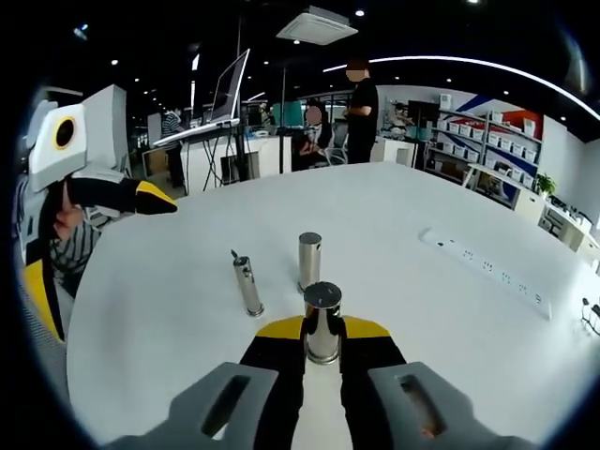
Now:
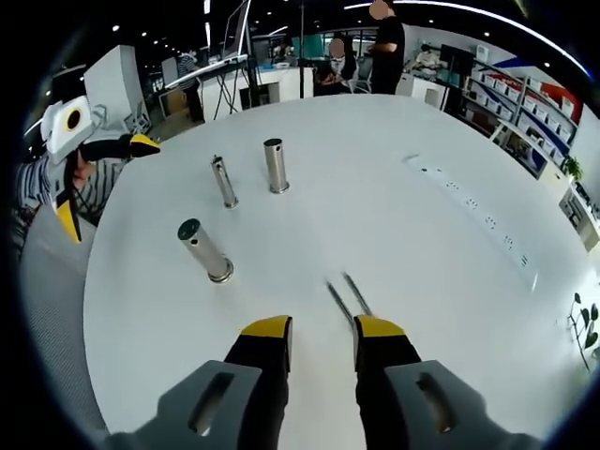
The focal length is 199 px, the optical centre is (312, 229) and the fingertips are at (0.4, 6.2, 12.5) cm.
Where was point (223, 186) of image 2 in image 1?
[248, 292]
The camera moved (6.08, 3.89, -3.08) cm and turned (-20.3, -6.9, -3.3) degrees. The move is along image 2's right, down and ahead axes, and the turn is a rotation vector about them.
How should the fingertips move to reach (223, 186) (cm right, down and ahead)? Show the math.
Match in image 1: (248, 292)
Lens distortion: too large to triangulate
Depth ≈ 19.7 cm
Right of the camera ≈ -9.7 cm
Down from the camera ≈ -4.8 cm
From the fingertips = (right, down, depth) - fingertips = (-9.7, -4.8, 19.7) - (0.4, 6.2, 12.5) = (-10.1, -11.0, 7.2) cm
Between the fingers? no
